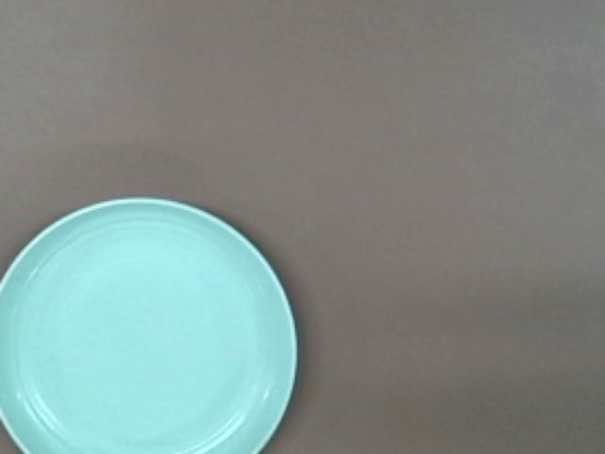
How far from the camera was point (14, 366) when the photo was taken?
0.548 meters

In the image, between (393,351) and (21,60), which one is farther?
(393,351)

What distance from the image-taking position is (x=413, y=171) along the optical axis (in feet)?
1.879

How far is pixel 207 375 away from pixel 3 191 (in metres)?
0.181

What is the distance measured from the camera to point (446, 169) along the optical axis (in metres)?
0.575

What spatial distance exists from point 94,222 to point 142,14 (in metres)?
0.139

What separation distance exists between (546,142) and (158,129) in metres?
0.255

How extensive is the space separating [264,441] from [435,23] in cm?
29.3

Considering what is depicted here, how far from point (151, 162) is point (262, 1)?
12.8cm

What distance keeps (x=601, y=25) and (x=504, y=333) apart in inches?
8.38

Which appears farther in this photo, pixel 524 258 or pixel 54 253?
pixel 524 258

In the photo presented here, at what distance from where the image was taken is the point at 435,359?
1.920ft

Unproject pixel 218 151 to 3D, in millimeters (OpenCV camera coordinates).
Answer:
(-56, -49, 560)

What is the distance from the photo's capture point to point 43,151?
550 mm

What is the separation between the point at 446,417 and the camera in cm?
58.9

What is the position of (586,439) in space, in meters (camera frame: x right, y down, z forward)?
(0.190, 0.143, 0.599)

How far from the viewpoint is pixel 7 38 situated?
0.541 m

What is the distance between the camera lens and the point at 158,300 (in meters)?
0.560

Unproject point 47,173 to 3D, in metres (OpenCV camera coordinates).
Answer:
(-0.167, -0.035, 0.551)

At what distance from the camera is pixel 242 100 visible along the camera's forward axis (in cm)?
55.8
